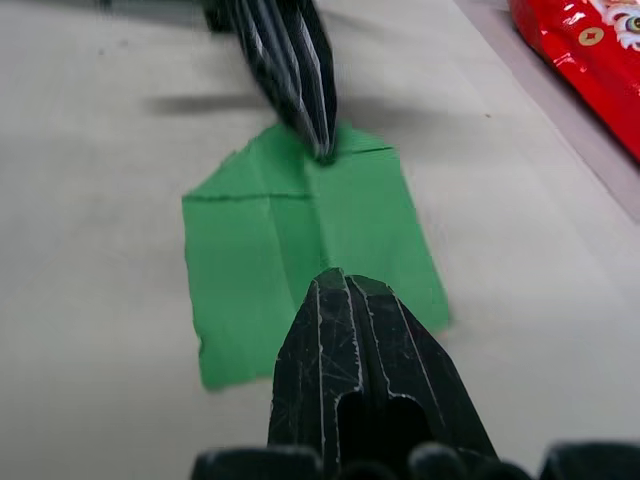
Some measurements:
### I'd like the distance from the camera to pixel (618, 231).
~0.213m

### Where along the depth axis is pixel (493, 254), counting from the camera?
~0.173m

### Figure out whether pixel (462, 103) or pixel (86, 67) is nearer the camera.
Pixel (86, 67)

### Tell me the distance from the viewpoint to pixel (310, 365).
~0.062m

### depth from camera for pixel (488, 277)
~0.164m

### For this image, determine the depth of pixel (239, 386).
~0.117m

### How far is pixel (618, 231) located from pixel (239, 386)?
~0.217m

